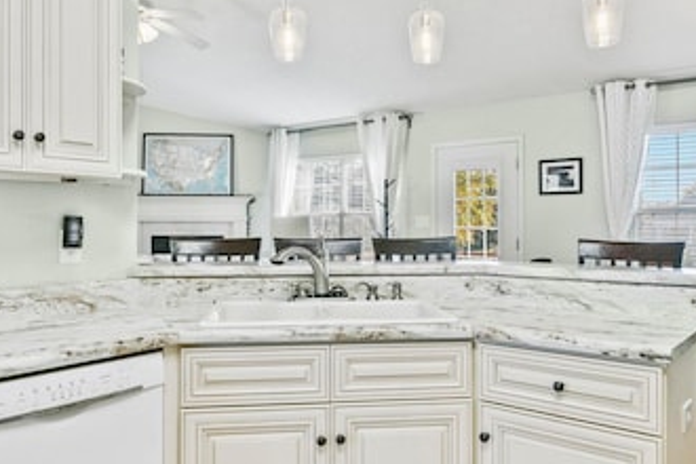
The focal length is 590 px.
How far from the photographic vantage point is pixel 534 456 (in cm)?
164

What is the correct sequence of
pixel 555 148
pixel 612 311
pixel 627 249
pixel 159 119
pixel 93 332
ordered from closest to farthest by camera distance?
pixel 93 332 → pixel 612 311 → pixel 627 249 → pixel 555 148 → pixel 159 119

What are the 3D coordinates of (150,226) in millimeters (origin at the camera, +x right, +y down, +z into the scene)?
(-2215, -62, 6644)

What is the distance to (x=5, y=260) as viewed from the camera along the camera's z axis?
1.84 m

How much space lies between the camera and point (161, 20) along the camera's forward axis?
11.6 ft

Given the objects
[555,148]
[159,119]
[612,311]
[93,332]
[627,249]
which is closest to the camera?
[93,332]

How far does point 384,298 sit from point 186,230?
4.91 meters

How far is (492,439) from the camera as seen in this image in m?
1.72

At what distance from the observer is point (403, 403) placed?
1.73 m

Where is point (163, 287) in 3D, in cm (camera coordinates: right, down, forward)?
(-66, 20, 211)

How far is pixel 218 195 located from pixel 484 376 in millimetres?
5526

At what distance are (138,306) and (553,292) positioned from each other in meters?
1.48

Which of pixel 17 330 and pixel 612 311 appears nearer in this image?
pixel 17 330

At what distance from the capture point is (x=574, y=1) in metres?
3.68

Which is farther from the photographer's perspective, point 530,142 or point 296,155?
point 296,155

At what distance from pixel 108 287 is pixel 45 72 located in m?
0.73

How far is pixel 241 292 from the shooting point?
220 cm

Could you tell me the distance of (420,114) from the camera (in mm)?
5976

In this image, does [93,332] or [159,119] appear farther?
[159,119]

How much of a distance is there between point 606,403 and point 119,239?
64.8 inches

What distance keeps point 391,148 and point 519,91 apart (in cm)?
143

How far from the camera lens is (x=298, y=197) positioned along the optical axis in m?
7.16

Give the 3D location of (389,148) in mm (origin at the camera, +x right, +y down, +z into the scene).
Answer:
(418, -852, 6030)
